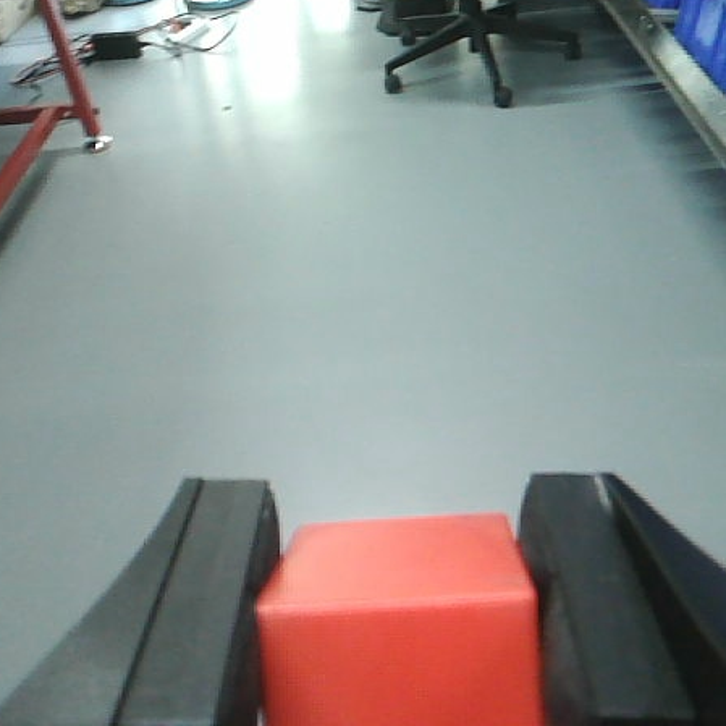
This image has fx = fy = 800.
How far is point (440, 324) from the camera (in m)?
1.661
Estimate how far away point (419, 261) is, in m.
1.837
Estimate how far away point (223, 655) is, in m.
0.090
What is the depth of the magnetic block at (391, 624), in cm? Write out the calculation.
True span ≈ 3.5 cm
Edge pixels: (259, 632), (536, 617)
Span in the image = √((536 − 259)² + (632 − 617)²) = 277 px
Depth = focal length × true span ÷ span in the image = 800 × 3.5 ÷ 277 = 10.1 cm
